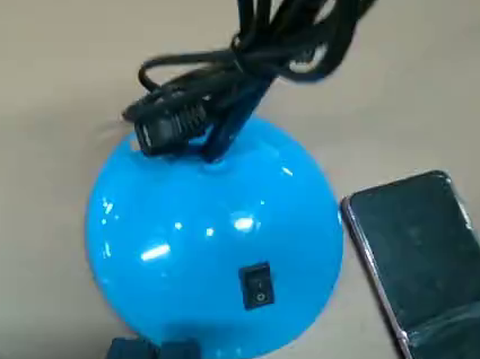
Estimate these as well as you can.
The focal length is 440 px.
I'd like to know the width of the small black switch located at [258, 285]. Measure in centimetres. About 1.6 centimetres.
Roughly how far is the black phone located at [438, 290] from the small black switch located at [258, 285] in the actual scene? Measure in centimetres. About 11.7 centimetres.
